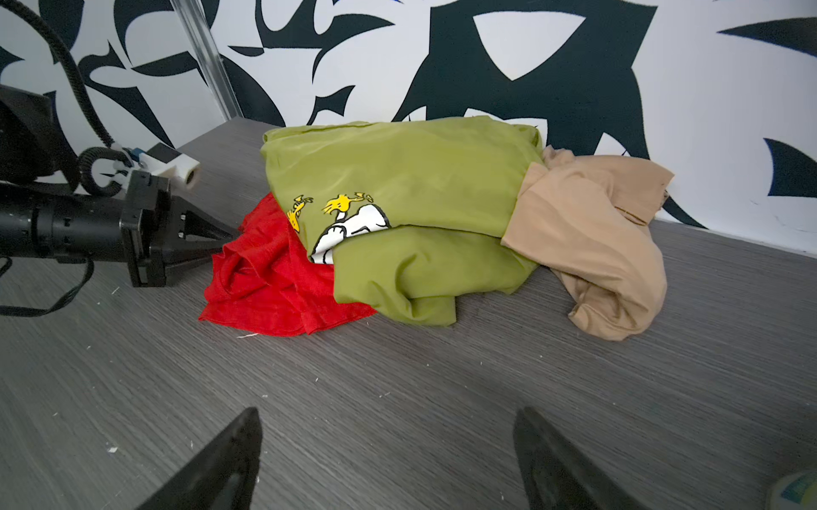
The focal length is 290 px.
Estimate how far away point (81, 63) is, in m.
0.456
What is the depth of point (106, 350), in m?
0.275
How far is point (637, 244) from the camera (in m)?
0.235
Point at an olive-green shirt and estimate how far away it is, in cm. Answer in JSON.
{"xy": [398, 185], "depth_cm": 28.0}
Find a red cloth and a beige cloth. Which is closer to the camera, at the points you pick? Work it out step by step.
Red cloth: at (264, 279), depth ≈ 28.6 cm
Beige cloth: at (596, 230), depth ≈ 24.1 cm
Depths: 24.1 < 28.6
Closer: beige cloth
